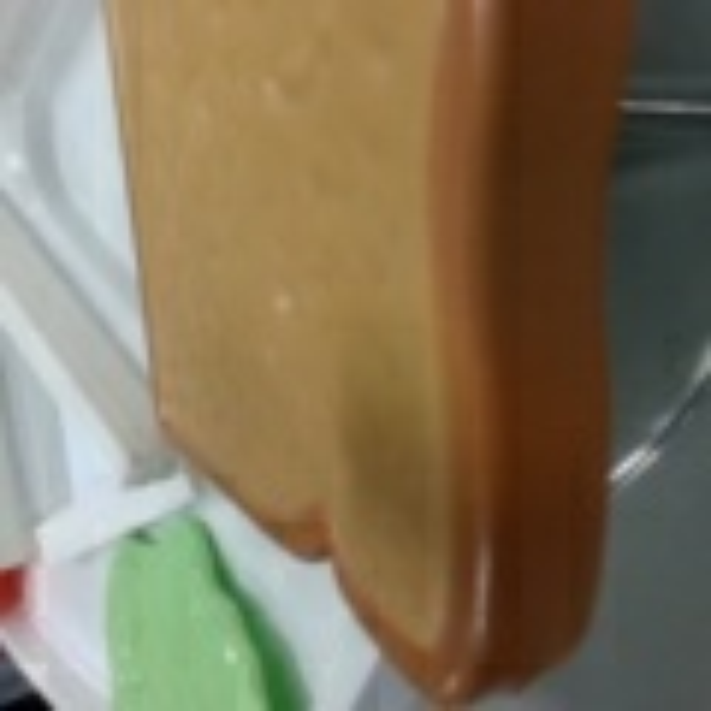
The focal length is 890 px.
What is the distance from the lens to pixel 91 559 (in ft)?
0.679

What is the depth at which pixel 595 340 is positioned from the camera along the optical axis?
0.066 meters

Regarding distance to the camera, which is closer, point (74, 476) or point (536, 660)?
point (536, 660)

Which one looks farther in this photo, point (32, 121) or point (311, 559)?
point (32, 121)

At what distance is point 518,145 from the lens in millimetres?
59

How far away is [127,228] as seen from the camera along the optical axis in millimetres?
152

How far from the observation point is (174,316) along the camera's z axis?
0.118m

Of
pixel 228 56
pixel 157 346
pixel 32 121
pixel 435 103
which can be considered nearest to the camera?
pixel 435 103

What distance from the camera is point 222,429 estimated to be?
0.111 m

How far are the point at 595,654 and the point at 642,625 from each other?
1.4 cm

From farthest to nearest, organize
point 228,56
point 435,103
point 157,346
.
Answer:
point 157,346 → point 228,56 → point 435,103

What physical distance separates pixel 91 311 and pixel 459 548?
10.2 cm

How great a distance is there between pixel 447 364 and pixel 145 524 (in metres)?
0.126

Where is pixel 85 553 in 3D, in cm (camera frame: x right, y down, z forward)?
(-6.9, 3.9, 20.8)

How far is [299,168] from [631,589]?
148 millimetres

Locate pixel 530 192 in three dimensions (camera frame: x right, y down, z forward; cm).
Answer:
(1.0, -1.3, 6.0)

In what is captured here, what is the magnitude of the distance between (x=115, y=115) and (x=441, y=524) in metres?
0.105

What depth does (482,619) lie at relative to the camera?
0.069 metres

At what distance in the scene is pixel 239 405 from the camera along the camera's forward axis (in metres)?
0.104

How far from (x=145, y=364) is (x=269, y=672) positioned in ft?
0.179

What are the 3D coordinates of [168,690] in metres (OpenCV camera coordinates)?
(-0.041, 0.058, 0.171)

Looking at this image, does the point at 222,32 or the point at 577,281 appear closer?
the point at 577,281

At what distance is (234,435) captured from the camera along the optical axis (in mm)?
107
